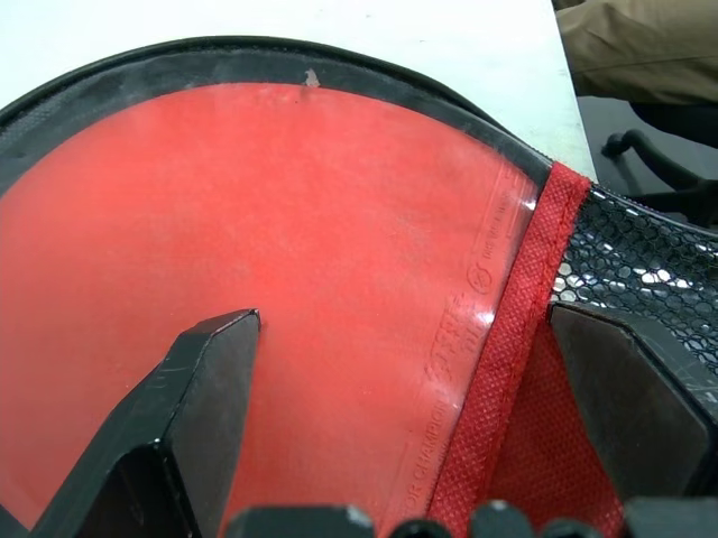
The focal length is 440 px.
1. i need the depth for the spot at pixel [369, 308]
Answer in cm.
It's about 11.2 centimetres away.
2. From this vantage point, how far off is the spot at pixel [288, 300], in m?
It's roughly 0.113 metres from the lens.
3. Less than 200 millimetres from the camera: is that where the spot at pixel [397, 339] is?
yep
